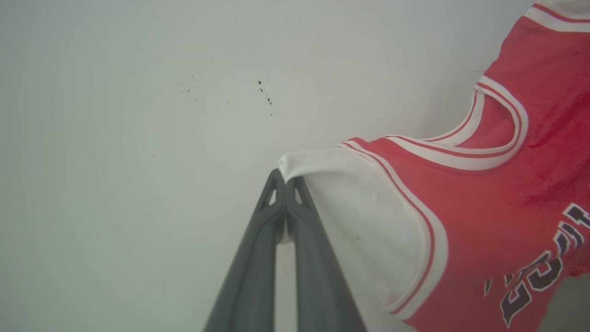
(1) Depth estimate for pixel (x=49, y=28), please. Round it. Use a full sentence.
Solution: The scene depth at pixel (x=49, y=28) is 9 in.
